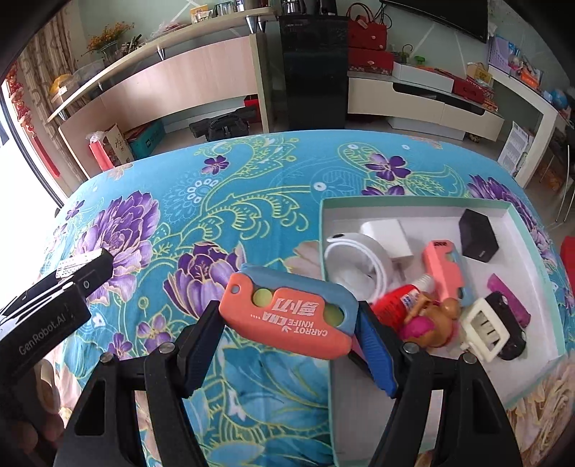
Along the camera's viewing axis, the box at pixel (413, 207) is 21.1 centimetres out.
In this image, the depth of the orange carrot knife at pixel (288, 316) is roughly 10.0 centimetres.
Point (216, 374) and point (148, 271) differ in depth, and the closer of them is point (216, 374).
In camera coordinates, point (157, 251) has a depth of 22.7 centimetres.
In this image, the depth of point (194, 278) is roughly 20.6 centimetres.
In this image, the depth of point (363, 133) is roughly 31.8 centimetres.
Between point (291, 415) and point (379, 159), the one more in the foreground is point (291, 415).
